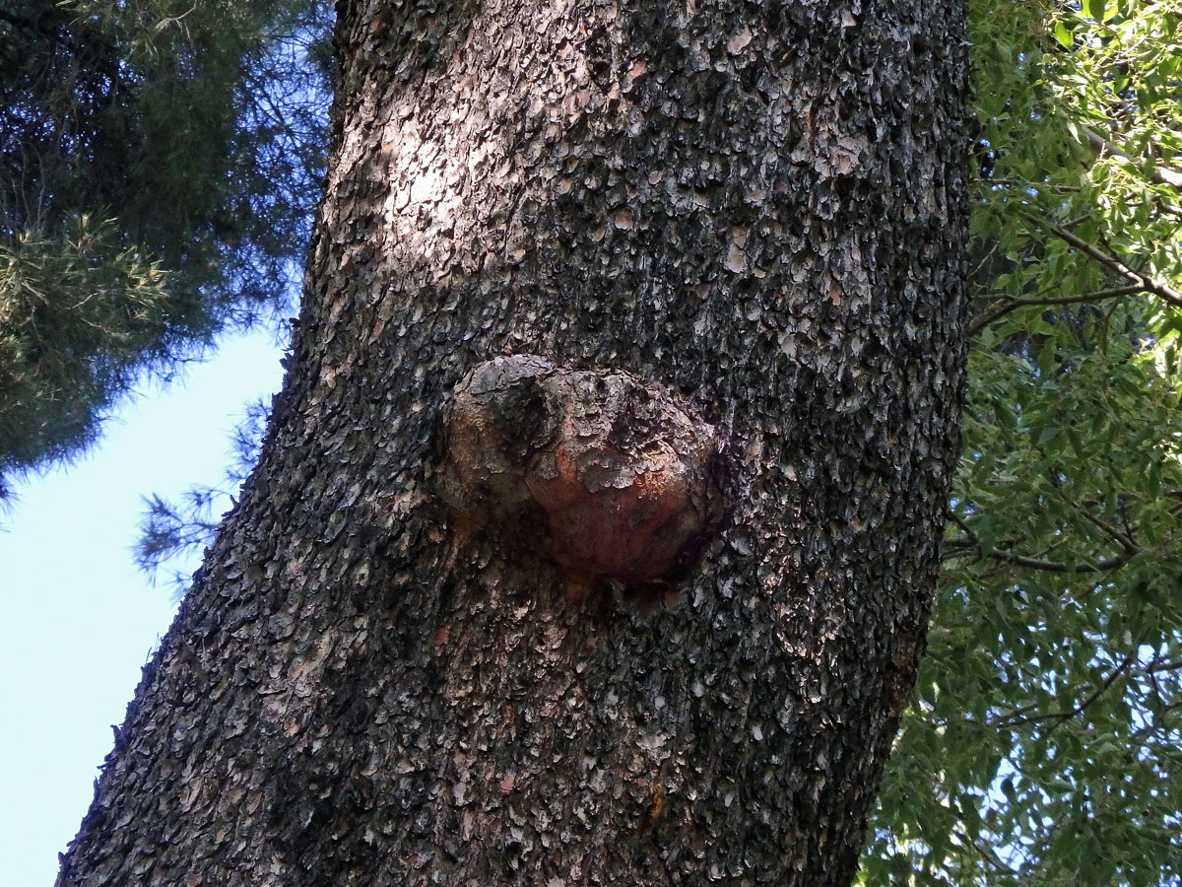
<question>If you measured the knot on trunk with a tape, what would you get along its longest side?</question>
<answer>In real life, the knot on trunk is about 0.8ft long.</answer>
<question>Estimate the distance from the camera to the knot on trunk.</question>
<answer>The camera sees the knot on trunk at a depth of 4.4ft.</answer>
